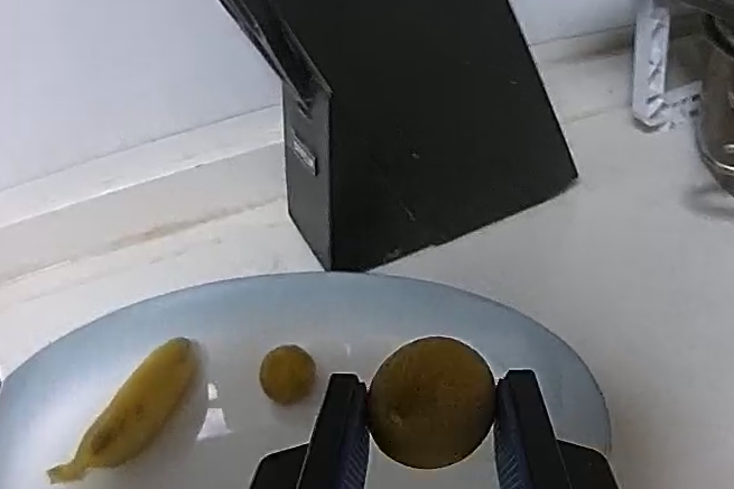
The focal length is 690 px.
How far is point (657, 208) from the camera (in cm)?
42.4
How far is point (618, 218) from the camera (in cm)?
42.1
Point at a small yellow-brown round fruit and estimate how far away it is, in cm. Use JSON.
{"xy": [434, 388], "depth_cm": 11.1}
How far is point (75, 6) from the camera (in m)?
0.36
